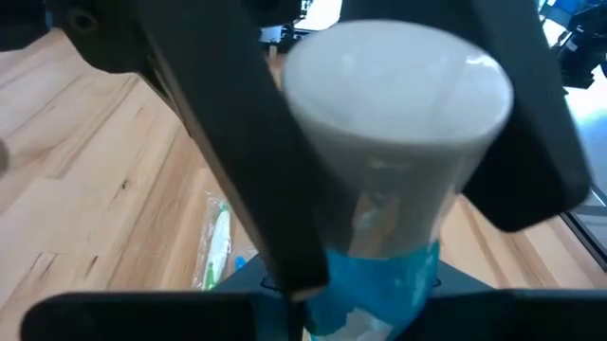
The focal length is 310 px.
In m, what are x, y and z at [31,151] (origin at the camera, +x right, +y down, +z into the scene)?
(-0.251, -0.020, 0.279)

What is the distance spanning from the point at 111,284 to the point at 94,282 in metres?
0.011

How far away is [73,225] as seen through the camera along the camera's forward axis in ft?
0.752

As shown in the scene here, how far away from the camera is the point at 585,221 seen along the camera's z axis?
30.4 cm

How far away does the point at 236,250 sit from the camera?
0.762 ft

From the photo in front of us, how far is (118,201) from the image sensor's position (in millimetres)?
251

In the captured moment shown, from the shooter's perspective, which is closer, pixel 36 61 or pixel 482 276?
pixel 482 276

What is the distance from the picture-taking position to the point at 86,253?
21.5 cm

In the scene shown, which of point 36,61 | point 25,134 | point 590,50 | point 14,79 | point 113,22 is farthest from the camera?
point 590,50

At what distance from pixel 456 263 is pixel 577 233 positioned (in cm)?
14.4

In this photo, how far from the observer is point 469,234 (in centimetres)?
27.4

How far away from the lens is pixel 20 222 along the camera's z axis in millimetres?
226

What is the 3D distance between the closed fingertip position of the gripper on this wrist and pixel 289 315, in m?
0.057

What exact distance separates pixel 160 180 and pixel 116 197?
3.7 cm

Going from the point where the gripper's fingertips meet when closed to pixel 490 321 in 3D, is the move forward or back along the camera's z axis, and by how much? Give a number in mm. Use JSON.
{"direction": "back", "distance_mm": 72}

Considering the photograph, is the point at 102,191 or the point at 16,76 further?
the point at 16,76

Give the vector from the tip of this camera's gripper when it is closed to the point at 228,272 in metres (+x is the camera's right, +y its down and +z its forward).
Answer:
(-0.065, 0.052, 0.109)

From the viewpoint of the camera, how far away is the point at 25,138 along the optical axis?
28.9cm

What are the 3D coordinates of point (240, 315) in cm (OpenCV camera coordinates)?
(-0.7, 1.6, 3.5)

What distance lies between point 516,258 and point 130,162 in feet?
1.163

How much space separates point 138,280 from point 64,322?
199 millimetres

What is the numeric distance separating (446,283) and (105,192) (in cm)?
27.7

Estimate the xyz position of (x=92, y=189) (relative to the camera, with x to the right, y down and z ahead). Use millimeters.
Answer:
(-179, 14, 256)

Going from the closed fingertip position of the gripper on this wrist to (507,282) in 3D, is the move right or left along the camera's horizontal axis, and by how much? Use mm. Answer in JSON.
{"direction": "right", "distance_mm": 151}

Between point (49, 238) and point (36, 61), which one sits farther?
point (36, 61)

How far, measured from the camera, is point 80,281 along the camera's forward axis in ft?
0.658

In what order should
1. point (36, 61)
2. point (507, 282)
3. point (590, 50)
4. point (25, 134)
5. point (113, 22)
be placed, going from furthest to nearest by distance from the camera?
point (590, 50) > point (36, 61) > point (25, 134) > point (507, 282) > point (113, 22)
